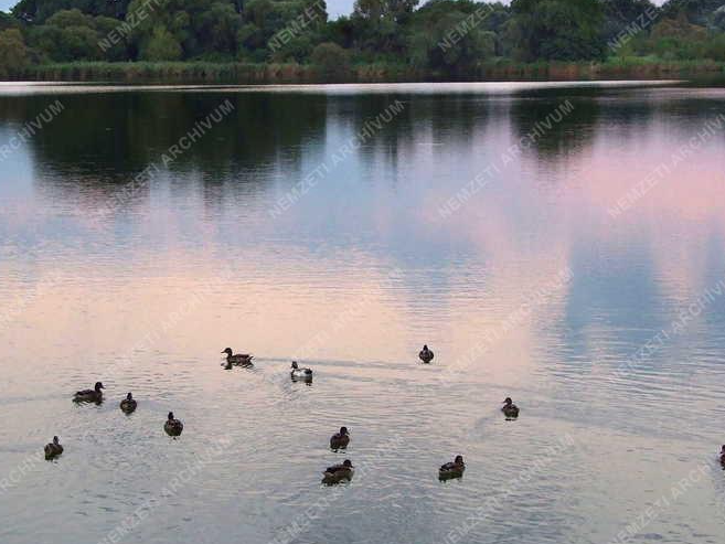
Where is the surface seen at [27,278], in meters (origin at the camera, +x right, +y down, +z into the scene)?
(-9.69, 0.19, 37.70)

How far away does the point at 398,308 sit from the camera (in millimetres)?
33715

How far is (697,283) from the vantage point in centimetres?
3710

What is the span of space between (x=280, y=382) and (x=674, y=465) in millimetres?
8489

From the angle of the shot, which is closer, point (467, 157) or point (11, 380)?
point (11, 380)

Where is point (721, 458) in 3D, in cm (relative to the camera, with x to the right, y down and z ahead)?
(605, 315, 2246)

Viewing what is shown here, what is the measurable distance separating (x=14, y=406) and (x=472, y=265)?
17.7m

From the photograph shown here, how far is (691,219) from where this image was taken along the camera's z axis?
162 feet

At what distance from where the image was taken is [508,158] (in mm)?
70238

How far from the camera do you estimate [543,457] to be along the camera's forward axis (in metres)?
23.0

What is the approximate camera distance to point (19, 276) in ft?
125

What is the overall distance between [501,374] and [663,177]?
1442 inches

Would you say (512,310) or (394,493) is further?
(512,310)

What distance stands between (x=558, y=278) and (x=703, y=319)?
585cm

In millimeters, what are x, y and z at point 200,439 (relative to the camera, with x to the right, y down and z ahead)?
(-2951, 3052, 23828)

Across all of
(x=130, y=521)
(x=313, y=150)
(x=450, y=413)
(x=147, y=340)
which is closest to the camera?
(x=130, y=521)

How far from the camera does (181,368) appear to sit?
28472mm

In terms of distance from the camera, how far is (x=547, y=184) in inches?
2336

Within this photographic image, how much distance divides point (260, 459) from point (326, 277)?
603 inches

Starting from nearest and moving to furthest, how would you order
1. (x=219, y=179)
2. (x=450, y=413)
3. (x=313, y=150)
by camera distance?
1. (x=450, y=413)
2. (x=219, y=179)
3. (x=313, y=150)

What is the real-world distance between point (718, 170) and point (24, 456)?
158 feet

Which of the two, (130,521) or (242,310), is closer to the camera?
(130,521)

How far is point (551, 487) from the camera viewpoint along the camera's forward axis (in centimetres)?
2169
